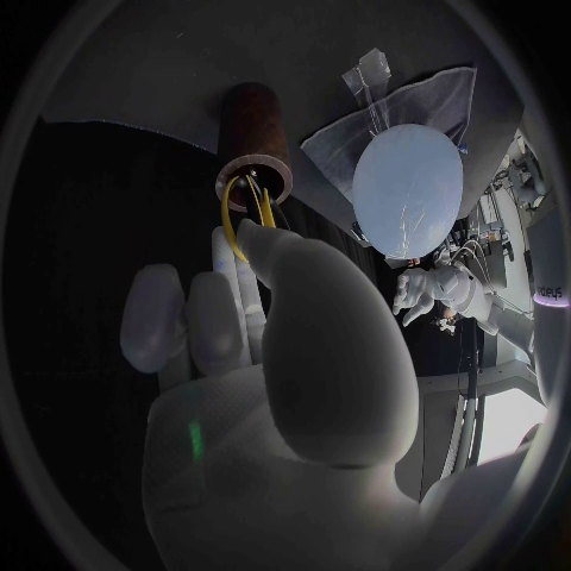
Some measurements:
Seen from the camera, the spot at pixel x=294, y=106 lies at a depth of 16.7 cm.
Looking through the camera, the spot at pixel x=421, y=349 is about 197.6 cm away.
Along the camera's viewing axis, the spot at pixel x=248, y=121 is 13.2 cm out.
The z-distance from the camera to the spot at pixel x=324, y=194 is 37.3 cm.
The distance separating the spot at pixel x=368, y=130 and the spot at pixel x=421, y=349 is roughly 301.5 cm.
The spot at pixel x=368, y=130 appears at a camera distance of 19.4 cm.
